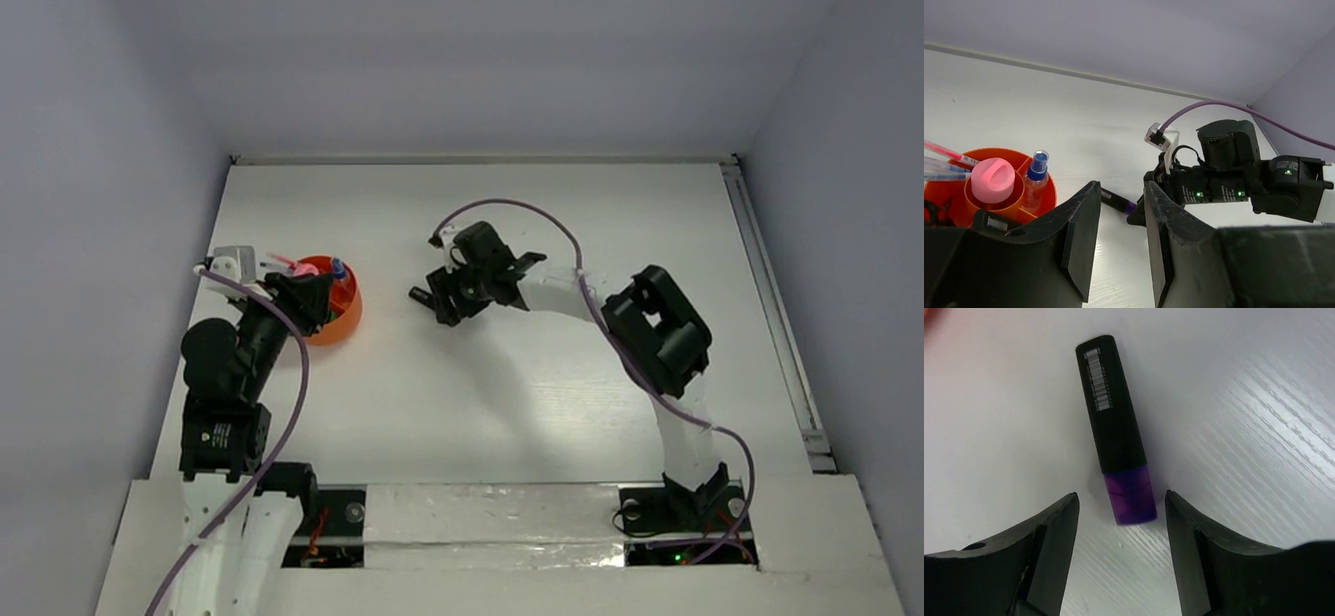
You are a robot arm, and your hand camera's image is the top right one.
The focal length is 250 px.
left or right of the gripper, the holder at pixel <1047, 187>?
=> left
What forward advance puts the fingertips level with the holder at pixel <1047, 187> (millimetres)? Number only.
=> 112
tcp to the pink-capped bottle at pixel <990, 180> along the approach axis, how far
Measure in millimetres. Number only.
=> 60
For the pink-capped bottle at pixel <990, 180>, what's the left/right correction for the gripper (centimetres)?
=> 13.7 left
